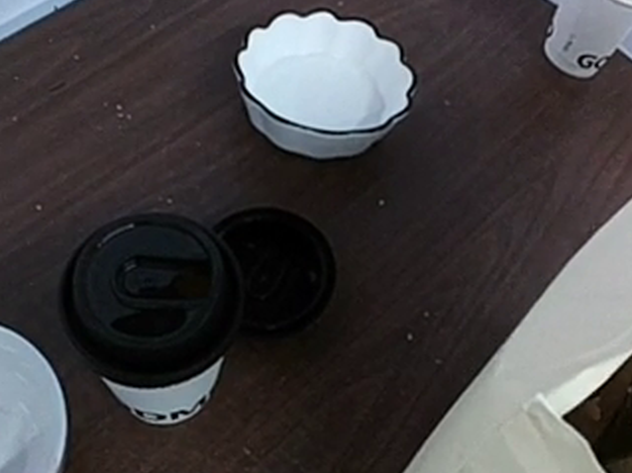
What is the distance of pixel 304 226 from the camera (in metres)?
0.44

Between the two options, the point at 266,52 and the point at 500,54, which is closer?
the point at 266,52

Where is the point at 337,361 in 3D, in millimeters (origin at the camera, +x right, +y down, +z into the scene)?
(13, 79, 419)

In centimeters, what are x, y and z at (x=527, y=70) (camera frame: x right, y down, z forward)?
(20.4, -16.4, 61.4)

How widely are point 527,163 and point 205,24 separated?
309 millimetres

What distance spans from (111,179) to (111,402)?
6.57 inches

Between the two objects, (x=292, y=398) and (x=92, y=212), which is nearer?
(x=292, y=398)

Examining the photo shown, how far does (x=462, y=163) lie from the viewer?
1.736 ft

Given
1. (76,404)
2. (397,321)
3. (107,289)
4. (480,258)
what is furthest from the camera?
(480,258)

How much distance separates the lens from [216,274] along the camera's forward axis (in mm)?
296

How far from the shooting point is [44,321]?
1.319ft

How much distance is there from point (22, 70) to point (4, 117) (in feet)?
0.17

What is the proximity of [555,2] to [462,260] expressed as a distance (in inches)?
15.58

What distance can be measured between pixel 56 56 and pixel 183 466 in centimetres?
35.9

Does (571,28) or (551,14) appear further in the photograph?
(551,14)

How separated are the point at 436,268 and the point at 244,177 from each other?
155mm

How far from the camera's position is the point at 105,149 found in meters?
0.48

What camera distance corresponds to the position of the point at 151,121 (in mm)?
504

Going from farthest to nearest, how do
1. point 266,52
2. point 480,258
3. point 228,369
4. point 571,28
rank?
point 571,28 → point 266,52 → point 480,258 → point 228,369

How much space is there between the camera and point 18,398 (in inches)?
13.45

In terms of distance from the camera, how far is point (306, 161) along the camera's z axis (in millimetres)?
504

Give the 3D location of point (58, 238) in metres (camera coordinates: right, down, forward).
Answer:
(-0.177, 0.000, 0.436)

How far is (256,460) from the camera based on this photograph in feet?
1.23
